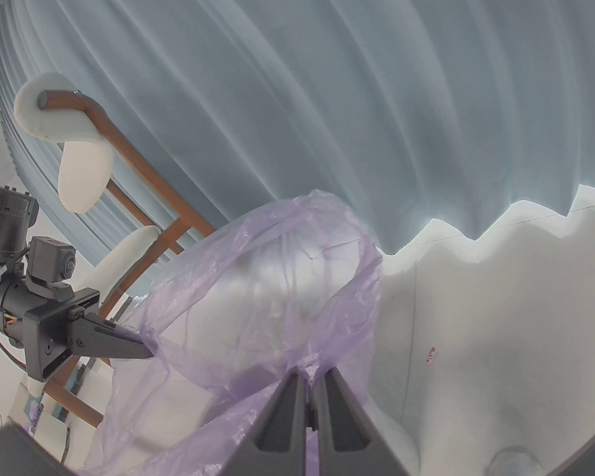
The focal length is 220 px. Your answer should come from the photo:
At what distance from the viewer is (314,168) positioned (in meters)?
0.50

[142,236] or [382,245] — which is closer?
[142,236]

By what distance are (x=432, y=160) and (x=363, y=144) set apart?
14.1cm

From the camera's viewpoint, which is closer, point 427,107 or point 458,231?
point 427,107

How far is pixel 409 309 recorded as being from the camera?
1.323ft

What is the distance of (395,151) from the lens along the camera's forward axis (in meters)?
0.41

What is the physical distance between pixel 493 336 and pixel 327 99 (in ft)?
1.61

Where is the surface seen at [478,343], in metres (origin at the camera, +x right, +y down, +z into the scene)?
(0.298, 0.170, 0.261)

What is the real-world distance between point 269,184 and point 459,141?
39.8cm

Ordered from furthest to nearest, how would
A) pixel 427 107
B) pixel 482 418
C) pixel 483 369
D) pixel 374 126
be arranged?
pixel 374 126 → pixel 427 107 → pixel 483 369 → pixel 482 418

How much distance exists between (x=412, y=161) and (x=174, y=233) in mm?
507

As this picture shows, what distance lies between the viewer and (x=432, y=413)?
0.23 metres

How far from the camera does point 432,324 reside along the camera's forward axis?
1.134ft

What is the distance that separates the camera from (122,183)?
609 millimetres

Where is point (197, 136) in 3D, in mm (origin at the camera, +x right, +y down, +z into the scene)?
(-259, -265, 517)

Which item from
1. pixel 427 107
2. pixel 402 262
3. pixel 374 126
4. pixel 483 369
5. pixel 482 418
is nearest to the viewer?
pixel 482 418

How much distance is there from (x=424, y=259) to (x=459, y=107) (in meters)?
0.34

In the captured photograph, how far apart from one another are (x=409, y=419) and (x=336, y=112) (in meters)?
0.54

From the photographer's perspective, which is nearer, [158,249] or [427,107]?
[427,107]

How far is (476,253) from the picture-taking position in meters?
0.38

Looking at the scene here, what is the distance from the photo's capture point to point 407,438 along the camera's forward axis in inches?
8.77

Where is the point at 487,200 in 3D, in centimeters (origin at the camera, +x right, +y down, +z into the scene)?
(38.0, -8.5, 34.5)

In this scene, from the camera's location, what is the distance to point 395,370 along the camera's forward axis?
1.072 ft
